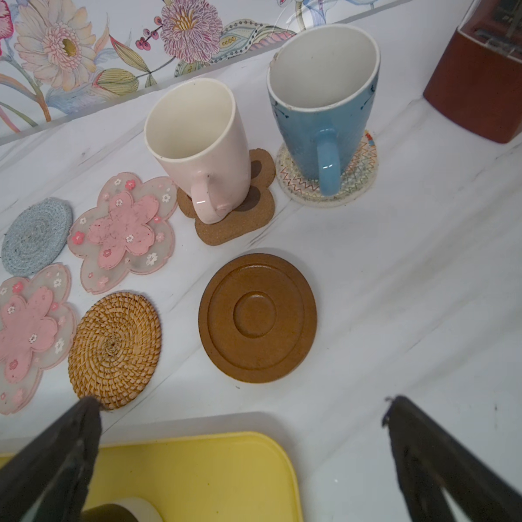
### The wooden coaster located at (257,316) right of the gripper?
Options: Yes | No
Yes

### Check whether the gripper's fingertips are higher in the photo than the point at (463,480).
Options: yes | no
yes

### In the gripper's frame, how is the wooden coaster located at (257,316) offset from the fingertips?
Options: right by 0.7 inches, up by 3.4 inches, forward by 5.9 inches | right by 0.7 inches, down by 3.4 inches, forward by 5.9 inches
right by 0.7 inches, down by 3.4 inches, forward by 5.9 inches

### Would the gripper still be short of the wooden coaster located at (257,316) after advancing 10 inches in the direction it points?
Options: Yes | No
No

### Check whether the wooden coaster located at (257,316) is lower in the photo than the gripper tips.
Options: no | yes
no

